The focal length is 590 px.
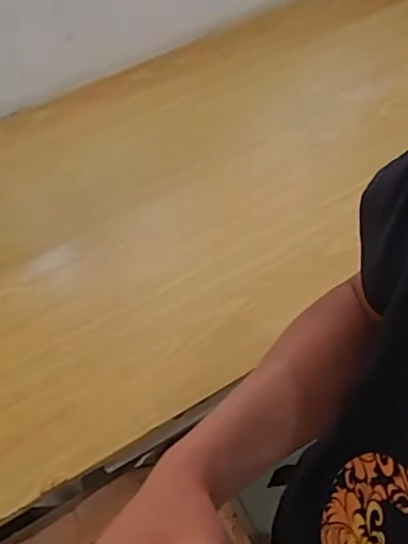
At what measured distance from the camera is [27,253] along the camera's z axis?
0.78 meters

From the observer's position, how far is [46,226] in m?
0.80

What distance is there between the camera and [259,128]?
865 millimetres

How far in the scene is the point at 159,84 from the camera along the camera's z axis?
92.4 cm

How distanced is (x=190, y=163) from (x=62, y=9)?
26.7cm

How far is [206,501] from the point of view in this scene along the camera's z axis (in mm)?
319

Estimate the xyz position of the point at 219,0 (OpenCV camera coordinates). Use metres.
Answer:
(0.024, -0.419, 0.899)

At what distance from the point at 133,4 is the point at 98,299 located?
424mm

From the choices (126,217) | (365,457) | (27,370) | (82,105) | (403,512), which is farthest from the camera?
(82,105)

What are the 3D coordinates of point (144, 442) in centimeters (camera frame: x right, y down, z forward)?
(-6.5, 18.8, 65.6)

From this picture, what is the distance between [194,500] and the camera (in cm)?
31.6

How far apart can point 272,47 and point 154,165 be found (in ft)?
1.01

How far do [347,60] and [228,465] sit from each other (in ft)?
2.50

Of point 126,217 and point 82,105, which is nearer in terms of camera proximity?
point 126,217

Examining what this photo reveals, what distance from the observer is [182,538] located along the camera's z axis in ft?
0.95

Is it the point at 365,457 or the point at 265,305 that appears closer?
the point at 365,457

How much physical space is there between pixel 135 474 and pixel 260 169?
0.43m

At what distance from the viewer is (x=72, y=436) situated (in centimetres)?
64.9

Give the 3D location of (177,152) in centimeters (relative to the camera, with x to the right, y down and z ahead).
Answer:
(-3.8, -17.3, 84.9)

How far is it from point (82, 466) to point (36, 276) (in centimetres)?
25.1

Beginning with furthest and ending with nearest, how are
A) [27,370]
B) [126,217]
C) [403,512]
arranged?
[126,217]
[27,370]
[403,512]

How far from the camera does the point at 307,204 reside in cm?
78.7

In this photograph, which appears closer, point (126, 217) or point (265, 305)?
point (265, 305)
